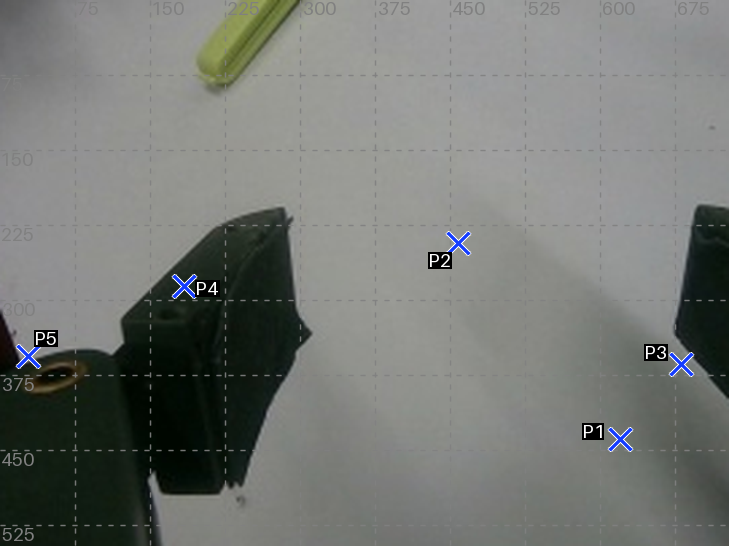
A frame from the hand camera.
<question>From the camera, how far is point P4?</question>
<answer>roughly 7.8 centimeters</answer>
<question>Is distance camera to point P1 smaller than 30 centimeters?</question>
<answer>yes</answer>
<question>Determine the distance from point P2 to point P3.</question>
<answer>roughly 6.3 centimeters</answer>
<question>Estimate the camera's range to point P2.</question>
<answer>roughly 15.4 centimeters</answer>
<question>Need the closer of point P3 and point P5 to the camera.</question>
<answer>point P3</answer>
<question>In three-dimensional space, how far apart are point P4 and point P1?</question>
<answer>roughly 9.1 centimeters</answer>
